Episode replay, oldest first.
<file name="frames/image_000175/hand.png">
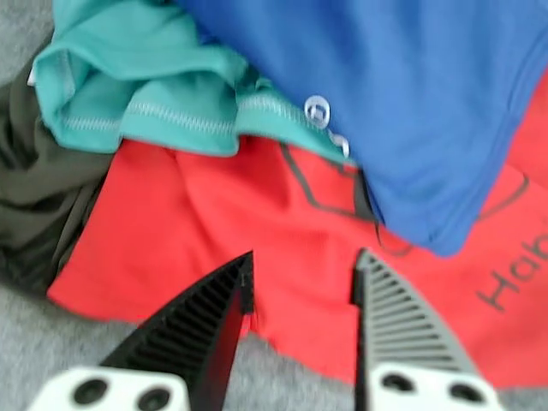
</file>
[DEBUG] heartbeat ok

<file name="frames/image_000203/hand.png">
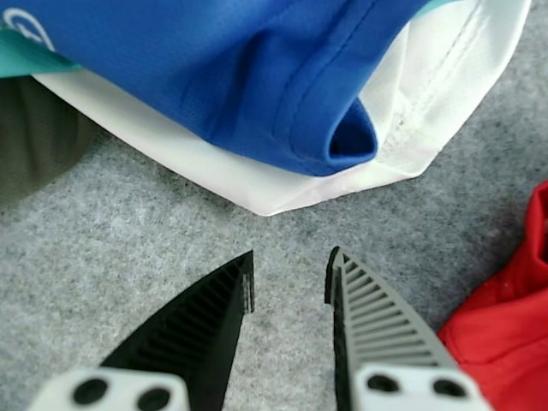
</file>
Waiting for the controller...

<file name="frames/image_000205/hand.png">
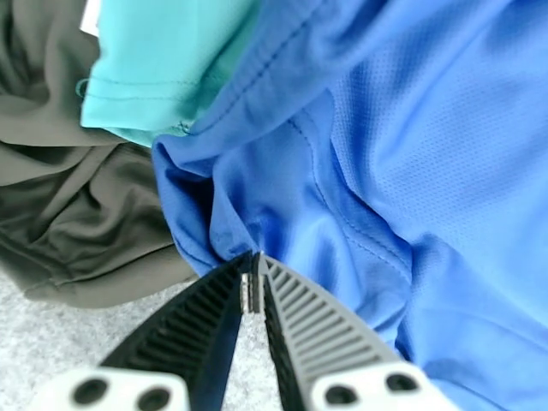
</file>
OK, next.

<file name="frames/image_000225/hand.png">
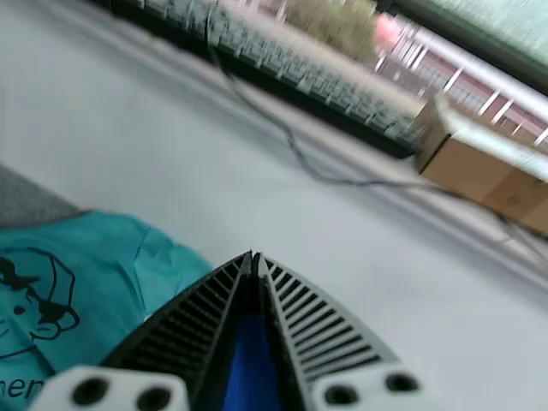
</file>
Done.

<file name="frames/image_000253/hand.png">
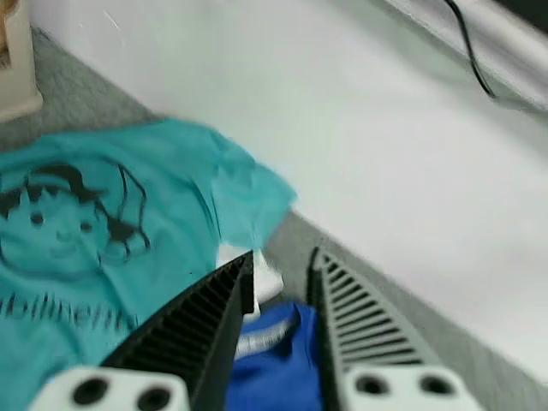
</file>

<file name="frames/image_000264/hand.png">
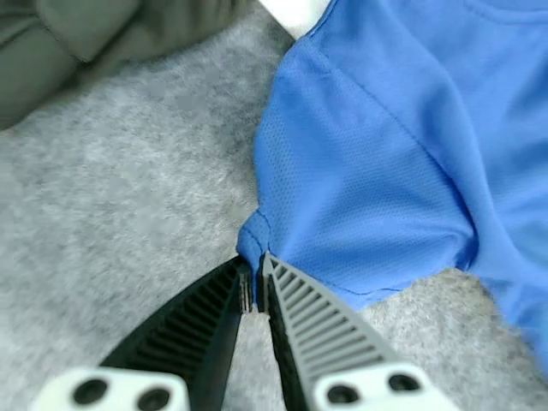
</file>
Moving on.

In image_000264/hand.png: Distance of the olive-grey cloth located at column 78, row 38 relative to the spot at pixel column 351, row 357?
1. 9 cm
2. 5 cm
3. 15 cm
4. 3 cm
3
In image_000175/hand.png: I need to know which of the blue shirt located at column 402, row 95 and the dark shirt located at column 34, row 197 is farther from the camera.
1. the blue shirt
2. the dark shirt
2
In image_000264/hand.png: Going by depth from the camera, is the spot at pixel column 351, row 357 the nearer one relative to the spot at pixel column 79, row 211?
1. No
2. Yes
2
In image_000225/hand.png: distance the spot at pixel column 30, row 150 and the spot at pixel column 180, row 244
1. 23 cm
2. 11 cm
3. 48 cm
1
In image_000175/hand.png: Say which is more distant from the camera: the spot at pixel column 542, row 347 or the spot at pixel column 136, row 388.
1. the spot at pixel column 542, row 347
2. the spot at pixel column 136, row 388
1
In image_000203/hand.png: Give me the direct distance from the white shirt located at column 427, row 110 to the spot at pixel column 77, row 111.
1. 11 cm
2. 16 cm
1
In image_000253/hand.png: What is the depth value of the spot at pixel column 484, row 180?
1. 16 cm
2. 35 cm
2
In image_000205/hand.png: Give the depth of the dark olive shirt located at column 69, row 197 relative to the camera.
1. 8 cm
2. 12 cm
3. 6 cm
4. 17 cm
4
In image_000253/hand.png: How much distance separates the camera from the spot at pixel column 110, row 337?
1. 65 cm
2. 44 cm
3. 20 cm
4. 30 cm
4
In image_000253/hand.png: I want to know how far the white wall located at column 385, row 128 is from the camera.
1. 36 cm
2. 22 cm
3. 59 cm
1
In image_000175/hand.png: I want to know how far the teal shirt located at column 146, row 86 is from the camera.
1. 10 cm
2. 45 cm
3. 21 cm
3
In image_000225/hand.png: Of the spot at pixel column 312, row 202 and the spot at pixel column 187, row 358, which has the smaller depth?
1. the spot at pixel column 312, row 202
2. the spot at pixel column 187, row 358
2
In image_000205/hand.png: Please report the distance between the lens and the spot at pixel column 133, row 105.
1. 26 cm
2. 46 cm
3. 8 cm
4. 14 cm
4
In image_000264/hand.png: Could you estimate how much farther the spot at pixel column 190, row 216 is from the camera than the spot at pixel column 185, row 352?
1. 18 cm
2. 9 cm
2
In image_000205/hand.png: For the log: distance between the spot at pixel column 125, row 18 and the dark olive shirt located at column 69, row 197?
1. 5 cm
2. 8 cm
2
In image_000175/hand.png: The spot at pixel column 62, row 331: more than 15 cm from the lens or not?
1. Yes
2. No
1
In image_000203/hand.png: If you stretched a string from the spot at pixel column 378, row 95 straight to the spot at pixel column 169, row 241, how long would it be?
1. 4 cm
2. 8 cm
2
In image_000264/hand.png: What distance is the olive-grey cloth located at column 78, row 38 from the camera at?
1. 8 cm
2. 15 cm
2
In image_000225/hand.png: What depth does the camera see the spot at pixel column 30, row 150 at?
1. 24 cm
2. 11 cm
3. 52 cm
3
